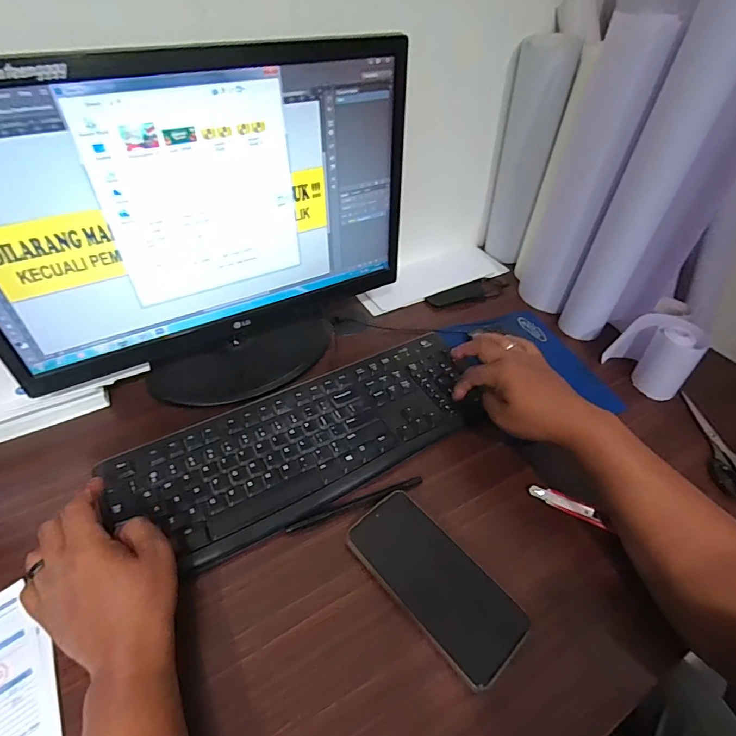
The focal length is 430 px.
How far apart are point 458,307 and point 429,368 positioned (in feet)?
0.577

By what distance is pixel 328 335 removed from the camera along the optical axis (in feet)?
2.036

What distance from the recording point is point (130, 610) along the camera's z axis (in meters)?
0.308

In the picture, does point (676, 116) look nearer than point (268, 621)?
No

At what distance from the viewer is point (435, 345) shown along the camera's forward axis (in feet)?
1.945

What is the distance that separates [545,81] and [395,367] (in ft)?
1.413

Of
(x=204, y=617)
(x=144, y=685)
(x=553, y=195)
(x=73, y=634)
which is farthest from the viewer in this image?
(x=553, y=195)

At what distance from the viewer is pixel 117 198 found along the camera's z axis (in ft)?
1.229

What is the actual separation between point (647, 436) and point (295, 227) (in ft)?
1.618

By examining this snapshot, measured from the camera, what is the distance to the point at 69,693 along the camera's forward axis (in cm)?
33.0

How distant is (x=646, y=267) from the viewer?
57.6 cm

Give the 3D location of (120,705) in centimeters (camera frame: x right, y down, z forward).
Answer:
(-15.8, 21.6, 27.7)

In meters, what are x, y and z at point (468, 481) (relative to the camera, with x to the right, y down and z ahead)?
(0.107, 0.121, 0.464)

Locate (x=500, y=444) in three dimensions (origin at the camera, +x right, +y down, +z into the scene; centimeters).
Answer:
(15.3, 8.8, 49.8)

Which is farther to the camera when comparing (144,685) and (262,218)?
(262,218)

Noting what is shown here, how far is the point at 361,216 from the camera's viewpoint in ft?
1.688

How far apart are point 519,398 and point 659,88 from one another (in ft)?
1.196

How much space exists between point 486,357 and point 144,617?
0.388m

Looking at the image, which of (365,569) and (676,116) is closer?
(365,569)

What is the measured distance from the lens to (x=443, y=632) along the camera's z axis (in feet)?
1.164

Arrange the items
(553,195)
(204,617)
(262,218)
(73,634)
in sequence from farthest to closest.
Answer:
(553,195), (262,218), (204,617), (73,634)

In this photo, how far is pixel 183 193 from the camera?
0.403m

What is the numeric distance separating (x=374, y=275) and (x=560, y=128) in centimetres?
34.0
